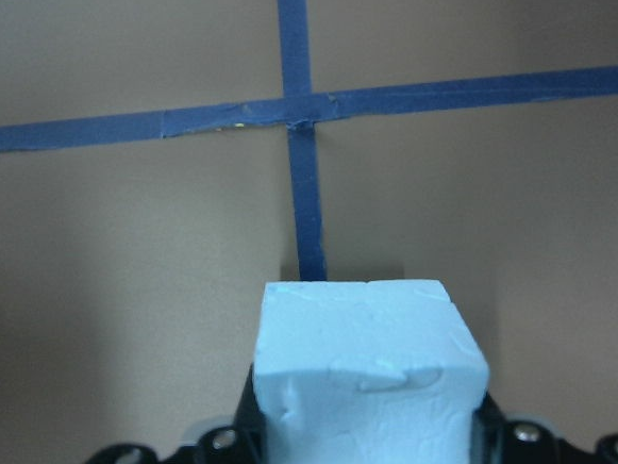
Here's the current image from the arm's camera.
The three-part move needed to put the fingertips on the block is 0.0 centimeters to the right, 2.2 centimeters up and 3.6 centimeters back.
